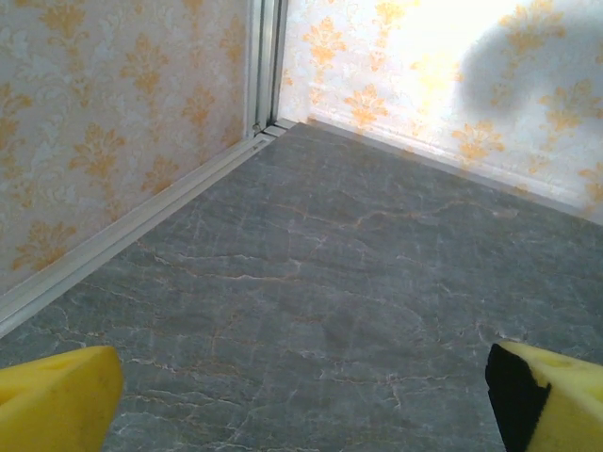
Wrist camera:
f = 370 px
Question: How much distance separates the camera from the bare table at pixel [310, 282] in centimeters?
Answer: 28.8 cm

Question: Of the spot at pixel [56, 240] and the spot at pixel [399, 336], which lies nearer to the camera?
Answer: The spot at pixel [399, 336]

Question: From the camera, how far is the spot at pixel [384, 335] in centimeters?
Answer: 25.9 cm

Question: what depth is the spot at pixel [109, 160] at
Use centimeters.
Answer: 34.6 cm

Question: Range to the spot at pixel [309, 339] in centimeters?
Answer: 24.9 cm

